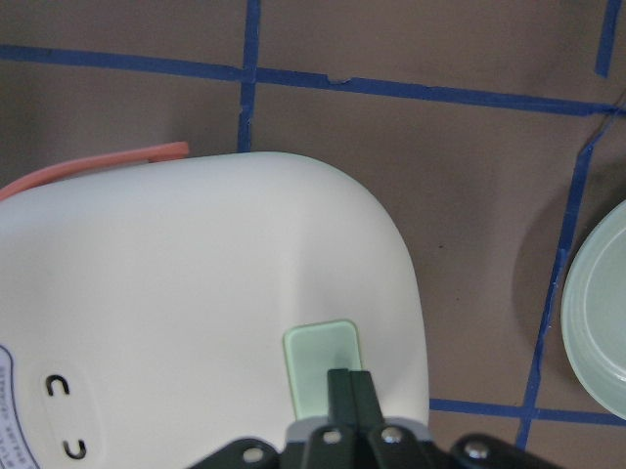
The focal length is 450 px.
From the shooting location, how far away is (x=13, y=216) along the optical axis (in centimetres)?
16.4

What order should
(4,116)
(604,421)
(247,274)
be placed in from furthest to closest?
(604,421)
(4,116)
(247,274)

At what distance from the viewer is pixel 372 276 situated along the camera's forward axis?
0.538ft

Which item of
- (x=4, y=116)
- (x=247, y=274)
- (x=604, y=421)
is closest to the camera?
(x=247, y=274)

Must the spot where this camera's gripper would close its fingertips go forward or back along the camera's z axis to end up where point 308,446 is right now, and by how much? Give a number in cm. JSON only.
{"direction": "back", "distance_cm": 4.9}

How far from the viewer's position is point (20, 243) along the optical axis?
16.2 cm

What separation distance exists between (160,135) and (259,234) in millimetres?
205

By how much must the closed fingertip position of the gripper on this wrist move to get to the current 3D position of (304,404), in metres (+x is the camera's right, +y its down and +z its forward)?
(-0.015, 0.003, 0.004)

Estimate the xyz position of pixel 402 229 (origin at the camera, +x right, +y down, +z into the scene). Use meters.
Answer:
(0.066, -0.004, 0.343)

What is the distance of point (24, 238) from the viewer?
162mm

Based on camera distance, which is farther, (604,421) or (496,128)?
(604,421)

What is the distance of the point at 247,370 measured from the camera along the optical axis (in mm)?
164

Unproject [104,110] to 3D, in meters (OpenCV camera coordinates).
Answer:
(-0.150, -0.088, 0.324)

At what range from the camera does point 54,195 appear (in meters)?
0.167

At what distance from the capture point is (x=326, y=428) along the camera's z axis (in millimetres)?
116

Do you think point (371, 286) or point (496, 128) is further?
point (496, 128)

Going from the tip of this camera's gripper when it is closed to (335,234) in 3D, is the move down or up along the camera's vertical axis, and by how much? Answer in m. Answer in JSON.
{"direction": "up", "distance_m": 0.057}

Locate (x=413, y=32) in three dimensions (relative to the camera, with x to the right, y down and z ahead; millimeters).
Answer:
(68, -140, 315)

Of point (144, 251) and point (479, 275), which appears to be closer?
point (144, 251)

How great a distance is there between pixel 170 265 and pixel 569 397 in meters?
0.352

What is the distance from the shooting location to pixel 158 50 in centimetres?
31.6

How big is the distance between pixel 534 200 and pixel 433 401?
0.177m

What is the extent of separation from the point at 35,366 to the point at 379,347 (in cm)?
12.7

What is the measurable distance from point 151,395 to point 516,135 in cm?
29.3

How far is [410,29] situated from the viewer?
0.314m

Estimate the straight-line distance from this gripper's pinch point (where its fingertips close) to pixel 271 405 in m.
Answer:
0.029

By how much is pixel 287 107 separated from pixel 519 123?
6.60 inches
